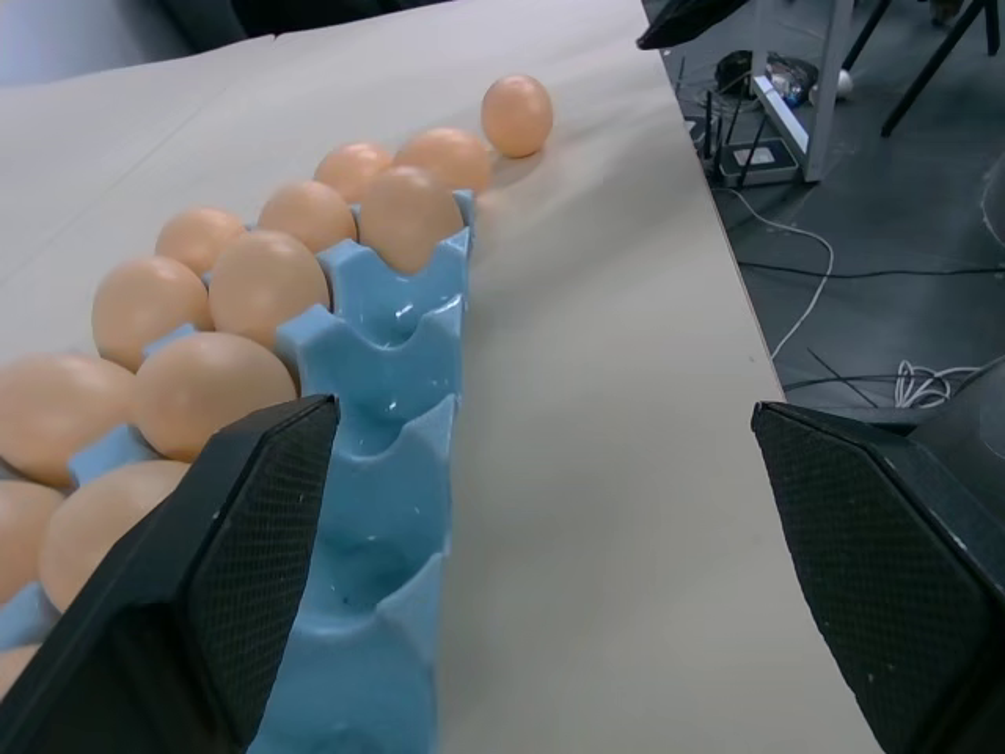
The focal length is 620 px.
Tell me the width of the egg @ column 518, row 117 in the real world. Give it in cm. Round it.
Roughly 4 cm

Find the depth of the egg @ column 518, row 117. Give it in cm. Round it.
Roughly 31 cm

